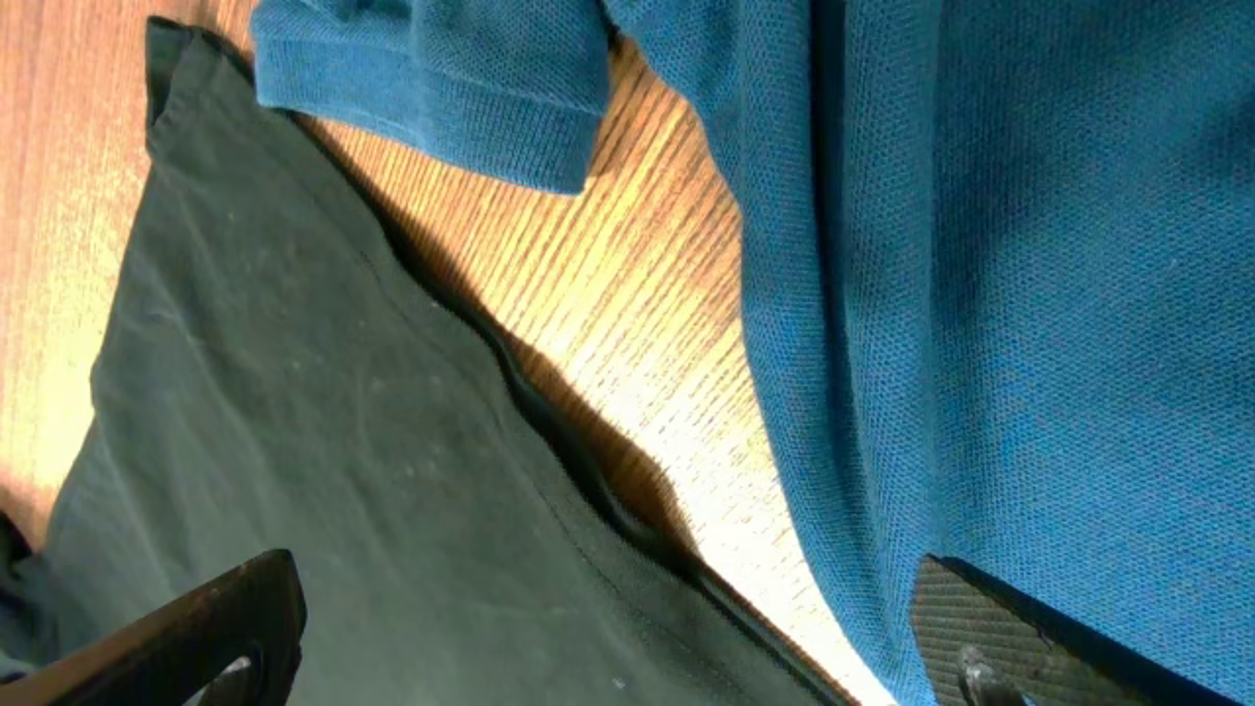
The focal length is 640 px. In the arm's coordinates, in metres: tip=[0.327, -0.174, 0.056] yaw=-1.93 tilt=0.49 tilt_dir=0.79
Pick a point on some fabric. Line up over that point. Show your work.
Fabric: at (320, 410)
Where the gripper would land: (745, 437)
Error right in the image ≈ -0.155 m
Error up in the image ≈ -0.018 m, ignoring height (the point only appears above the landing spot because of the viewpoint)
Image right, in the arm's axes = (cos(yaw), sin(yaw)) = (cos(-1.93), sin(-1.93)) = (-0.352, -0.936)
Image up, in the arm's axes = (-sin(yaw), cos(yaw)) = (0.936, -0.352)
Move = error right × image right + error up × image up = -0.155 × (-0.352, -0.936) + (-0.018) × (0.936, -0.352) = (0.038, 0.151) m
Goal = tip + move = (0.327, -0.174) + (0.038, 0.151) = (0.365, -0.023) m
Length of the move = √(0.038² + 0.151²) = 0.156 m
Lined up already (within 0.02 m)? 0.156 ≥ 0.02, so no
